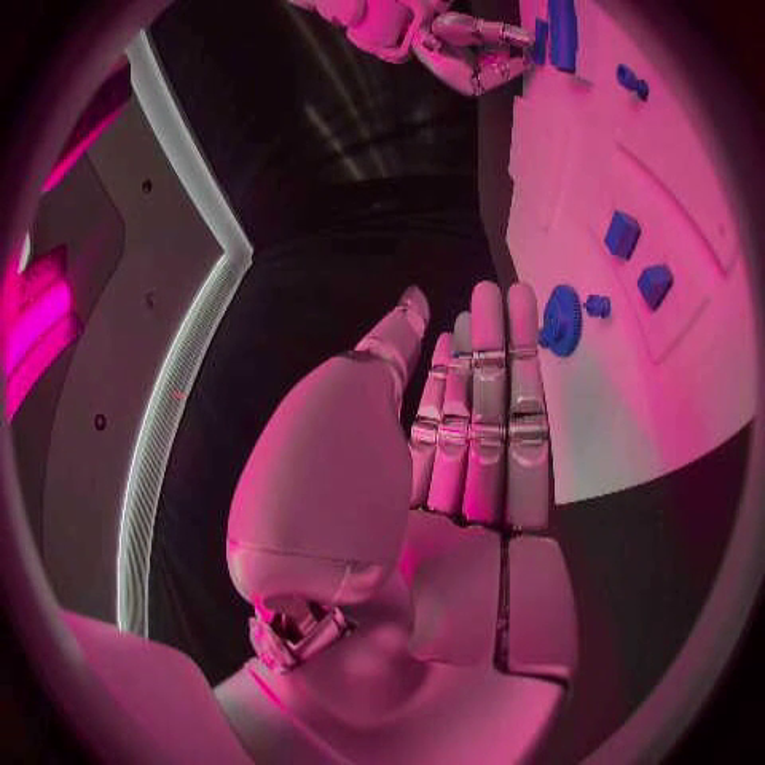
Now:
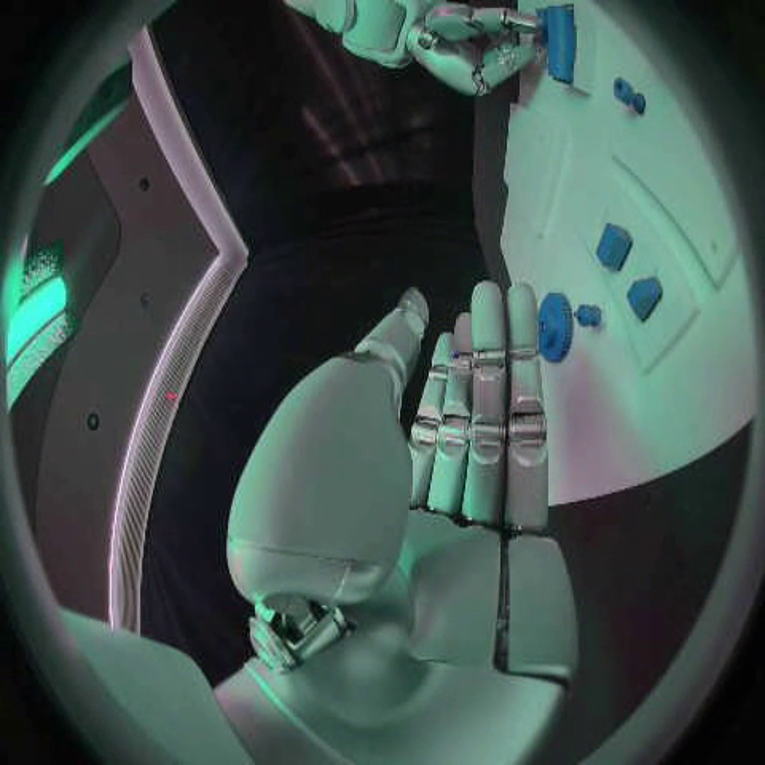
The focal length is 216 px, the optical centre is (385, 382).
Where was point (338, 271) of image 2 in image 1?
[343, 267]
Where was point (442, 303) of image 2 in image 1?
[443, 302]
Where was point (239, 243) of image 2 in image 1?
[244, 241]
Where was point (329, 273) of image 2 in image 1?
[333, 269]
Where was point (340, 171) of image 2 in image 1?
[342, 167]
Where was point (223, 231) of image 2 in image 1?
[228, 230]
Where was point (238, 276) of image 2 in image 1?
[243, 274]
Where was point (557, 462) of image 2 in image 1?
[563, 460]
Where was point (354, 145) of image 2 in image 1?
[357, 141]
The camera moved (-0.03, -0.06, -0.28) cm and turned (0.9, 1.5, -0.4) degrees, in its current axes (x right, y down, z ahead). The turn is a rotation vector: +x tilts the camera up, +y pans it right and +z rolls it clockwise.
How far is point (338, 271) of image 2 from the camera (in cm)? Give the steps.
In image 1: (343, 267)
Lens distortion: too large to triangulate
Depth by eye: about 96.8 cm
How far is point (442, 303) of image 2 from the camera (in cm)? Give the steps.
In image 1: (443, 302)
Lens distortion: too large to triangulate
Depth by eye: about 76.3 cm
